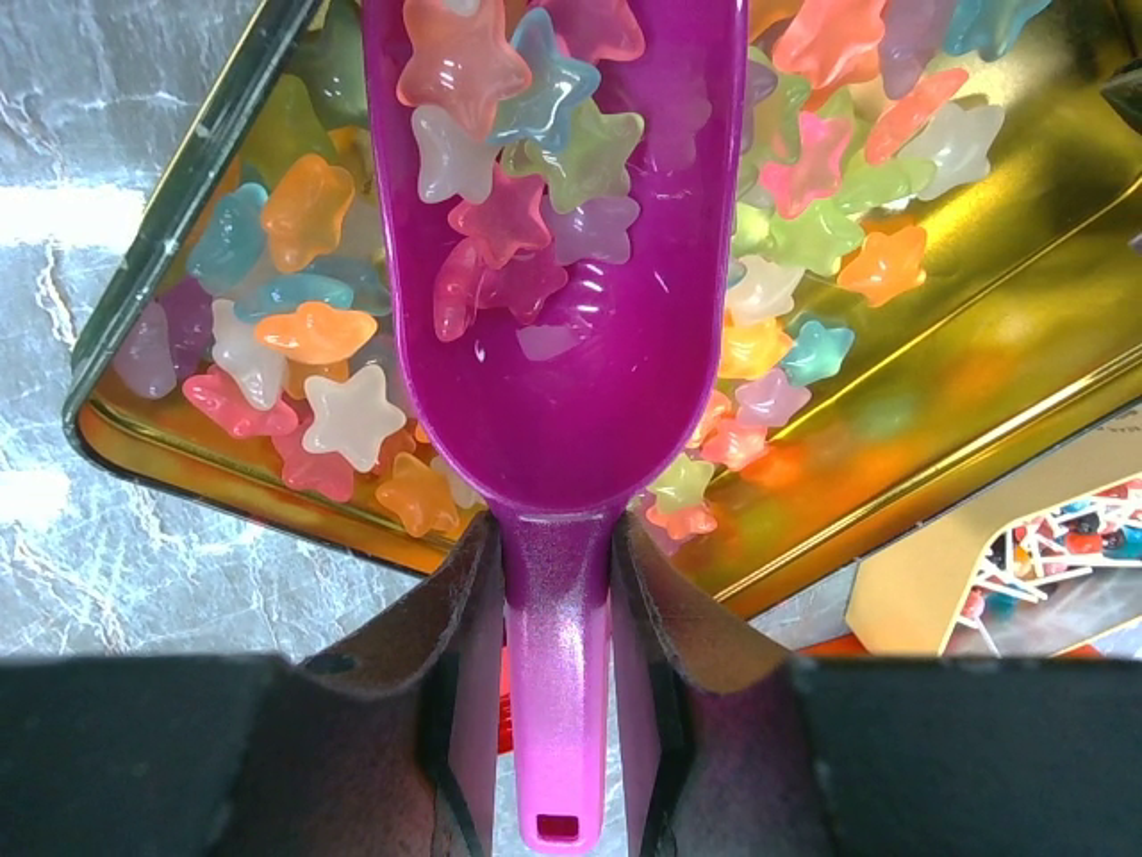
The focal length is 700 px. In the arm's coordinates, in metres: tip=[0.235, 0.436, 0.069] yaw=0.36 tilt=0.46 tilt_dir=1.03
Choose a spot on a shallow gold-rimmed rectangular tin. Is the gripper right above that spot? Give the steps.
Shallow gold-rimmed rectangular tin: pixel (1012, 352)
Spot straight below the gripper: (558, 527)
Gap right in the picture ≈ 0.119 m
Gap up in the picture ≈ 0.020 m
Picture right, in the arm's axes = (cos(yaw), sin(yaw)) = (cos(0.36), sin(0.36)) = (0.936, 0.352)
Picture up, in the arm's axes = (-sin(yaw), cos(yaw)) = (-0.352, 0.936)
Move = gap right * picture right + gap up * picture up = 0.119 * (0.936, 0.352) + 0.020 * (-0.352, 0.936) = (0.104, 0.061) m
New position = tip + move = (0.235, 0.436) + (0.104, 0.061) = (0.339, 0.497) m
Distance to move = sqrt(0.104^2 + 0.061^2) = 0.121 m
Lined up (within 0.02 m)? 0.121 >= 0.02, so no
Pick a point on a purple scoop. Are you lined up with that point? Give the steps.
Purple scoop: pixel (561, 411)
Spot straight below the gripper: (558, 527)
Gap right in the picture ≈ -0.002 m
Gap up in the picture ≈ 0.033 m
Picture right, in the arm's axes = (cos(yaw), sin(yaw)) = (cos(0.36), sin(0.36)) = (0.936, 0.352)
Picture up, in the arm's axes = (-sin(yaw), cos(yaw)) = (-0.352, 0.936)
Move = gap right * picture right + gap up * picture up = -0.002 * (0.936, 0.352) + 0.033 * (-0.352, 0.936) = (-0.013, 0.030) m
New position = tip + move = (0.235, 0.436) + (-0.013, 0.030) = (0.222, 0.466) m
Distance to move = sqrt((-0.013)^2 + 0.030^2) = 0.033 m
Lined up (within 0.02 m)? 0.033 >= 0.02, so no
